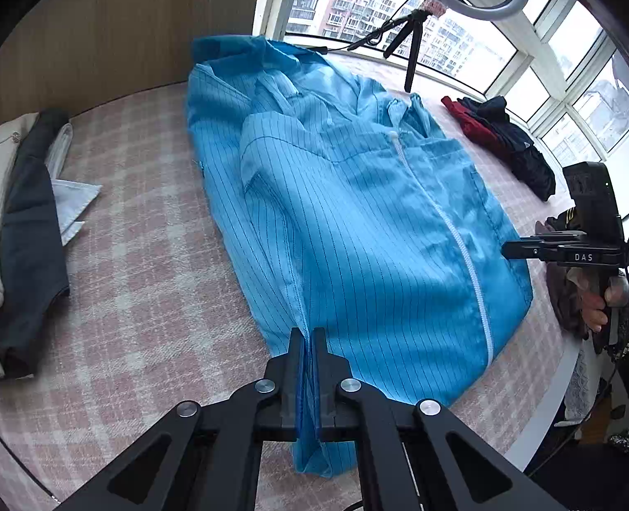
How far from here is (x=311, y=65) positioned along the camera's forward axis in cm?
30.5

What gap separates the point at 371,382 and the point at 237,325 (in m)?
0.086

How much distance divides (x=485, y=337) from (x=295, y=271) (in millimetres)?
146

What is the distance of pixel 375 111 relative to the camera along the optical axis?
0.251 m

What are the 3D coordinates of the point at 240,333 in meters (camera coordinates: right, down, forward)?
(-0.045, 0.047, 0.145)

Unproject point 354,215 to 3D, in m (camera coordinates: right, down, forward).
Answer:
(0.023, -0.023, 0.145)

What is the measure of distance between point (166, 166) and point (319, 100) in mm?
149

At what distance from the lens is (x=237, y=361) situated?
0.137m

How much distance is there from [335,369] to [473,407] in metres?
0.181

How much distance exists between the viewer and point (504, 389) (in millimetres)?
178

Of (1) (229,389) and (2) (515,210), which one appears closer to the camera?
(1) (229,389)

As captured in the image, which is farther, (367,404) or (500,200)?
(500,200)

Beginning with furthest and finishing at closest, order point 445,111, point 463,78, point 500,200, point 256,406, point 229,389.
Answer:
point 463,78, point 445,111, point 500,200, point 229,389, point 256,406

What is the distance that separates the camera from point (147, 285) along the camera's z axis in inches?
5.48

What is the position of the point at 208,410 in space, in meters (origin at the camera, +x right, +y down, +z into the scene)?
(-0.033, 0.048, 0.063)

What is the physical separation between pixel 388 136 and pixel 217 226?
0.499ft

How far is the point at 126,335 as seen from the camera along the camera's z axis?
12.1 cm

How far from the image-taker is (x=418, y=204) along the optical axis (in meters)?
0.166

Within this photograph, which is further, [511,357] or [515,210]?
[515,210]

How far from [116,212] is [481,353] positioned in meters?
0.296

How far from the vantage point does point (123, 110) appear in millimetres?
198

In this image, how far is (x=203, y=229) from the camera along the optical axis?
0.549 ft

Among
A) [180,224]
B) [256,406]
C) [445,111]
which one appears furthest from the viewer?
[445,111]
